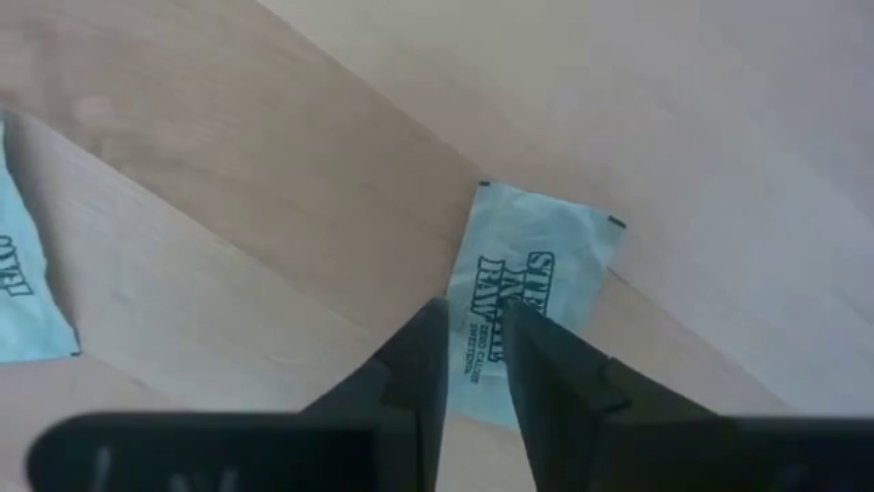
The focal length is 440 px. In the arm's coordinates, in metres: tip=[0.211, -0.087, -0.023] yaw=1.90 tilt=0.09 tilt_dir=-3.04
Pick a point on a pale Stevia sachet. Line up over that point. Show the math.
Pale Stevia sachet: at (526, 293)
Where the gripper would land: (478, 319)
Offset right in the image ≈ 0.010 m
Offset up in the image ≈ 0.008 m
Image right, in the arm's axes = (cos(yaw), sin(yaw)) = (cos(1.90), sin(1.90)) = (-0.323, 0.946)
Image up, in the arm's axes = (-sin(yaw), cos(yaw)) = (-0.946, -0.323)
Move = offset right × image right + offset up × image up = 0.010 × (-0.323, 0.946) + 0.008 × (-0.946, -0.323) = (-0.011, 0.007) m
Goal = tip + move = (0.211, -0.087) + (-0.011, 0.007) = (0.200, -0.080) m
Distance to move = √((-0.011)² + 0.007²) = 0.013 m
Lined up to begin with (within 0.02 m)? 0.013 < 0.02, so yes
